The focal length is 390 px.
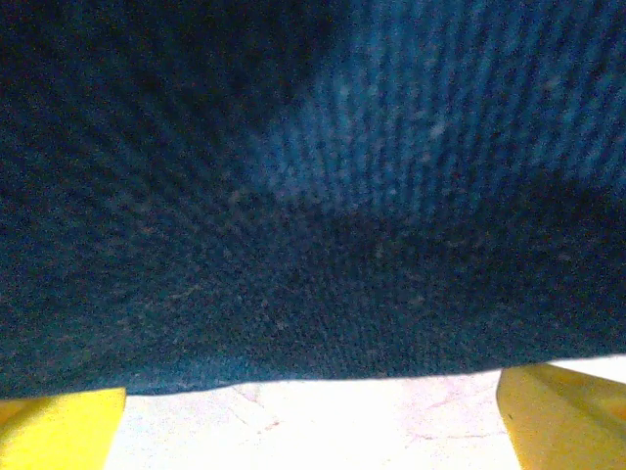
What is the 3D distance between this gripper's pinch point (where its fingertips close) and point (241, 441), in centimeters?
11.8

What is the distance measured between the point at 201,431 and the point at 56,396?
12.8 cm

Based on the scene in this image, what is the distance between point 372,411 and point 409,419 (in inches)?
0.93

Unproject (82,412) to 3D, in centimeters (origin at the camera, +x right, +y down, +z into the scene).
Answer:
(-4.6, 3.6, 7.8)

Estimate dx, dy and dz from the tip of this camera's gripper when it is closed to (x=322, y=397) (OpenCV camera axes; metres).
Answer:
(0.007, 0.050, 0.109)

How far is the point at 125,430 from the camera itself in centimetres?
17.3

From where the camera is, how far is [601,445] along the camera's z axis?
63 mm

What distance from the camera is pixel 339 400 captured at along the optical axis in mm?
205

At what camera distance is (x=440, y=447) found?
21.6cm

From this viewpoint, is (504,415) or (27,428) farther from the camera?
(504,415)

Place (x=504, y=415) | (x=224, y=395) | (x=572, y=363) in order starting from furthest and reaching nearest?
(x=572, y=363) > (x=224, y=395) > (x=504, y=415)

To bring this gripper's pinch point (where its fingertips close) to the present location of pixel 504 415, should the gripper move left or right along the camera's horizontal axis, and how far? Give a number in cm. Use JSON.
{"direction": "right", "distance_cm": 4.7}

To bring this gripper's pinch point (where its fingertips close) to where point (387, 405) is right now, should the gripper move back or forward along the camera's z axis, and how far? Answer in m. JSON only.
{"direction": "forward", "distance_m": 0.119}

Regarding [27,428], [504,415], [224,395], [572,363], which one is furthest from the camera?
[572,363]

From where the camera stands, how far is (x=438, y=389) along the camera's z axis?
0.733ft

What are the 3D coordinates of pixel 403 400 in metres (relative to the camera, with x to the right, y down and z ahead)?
(0.054, 0.093, 0.215)

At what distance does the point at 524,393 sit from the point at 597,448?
0.019 metres

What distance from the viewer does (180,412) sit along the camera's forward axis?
0.593 feet

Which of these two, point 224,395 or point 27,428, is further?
point 224,395

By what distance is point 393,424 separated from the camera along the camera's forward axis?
211 millimetres

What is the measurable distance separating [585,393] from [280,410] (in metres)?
0.151

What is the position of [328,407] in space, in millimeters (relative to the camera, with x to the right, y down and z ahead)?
(11, 90, 202)

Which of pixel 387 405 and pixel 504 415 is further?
pixel 387 405

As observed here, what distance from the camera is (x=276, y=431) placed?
0.192 m

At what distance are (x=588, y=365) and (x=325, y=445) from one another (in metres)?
0.196

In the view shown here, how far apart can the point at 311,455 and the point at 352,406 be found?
0.105 ft

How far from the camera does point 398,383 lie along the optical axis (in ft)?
0.710
